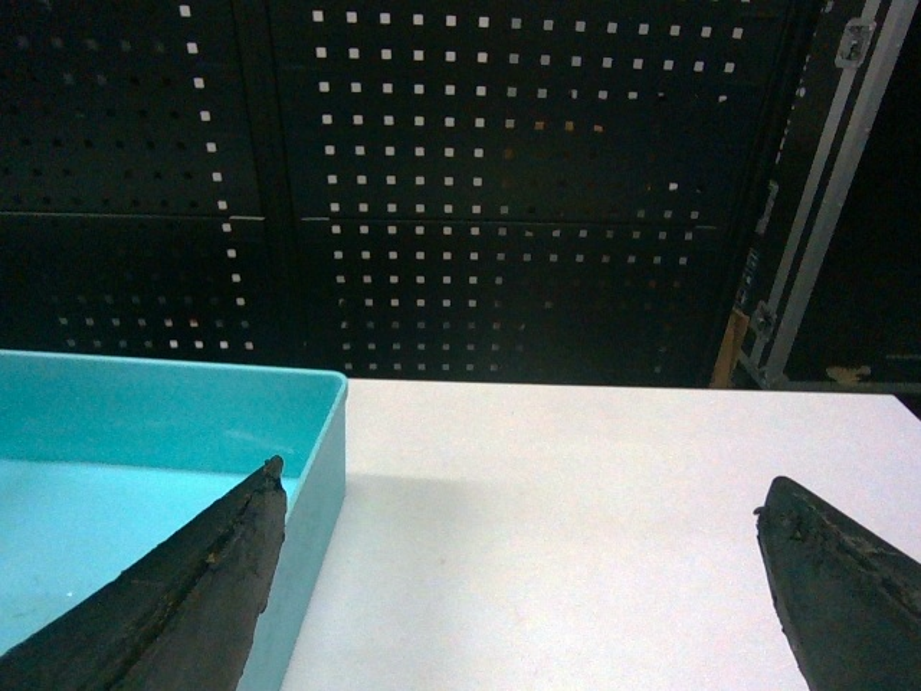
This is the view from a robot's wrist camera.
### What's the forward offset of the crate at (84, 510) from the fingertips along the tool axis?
roughly 21.8 centimetres

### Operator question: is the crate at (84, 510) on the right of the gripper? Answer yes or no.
no

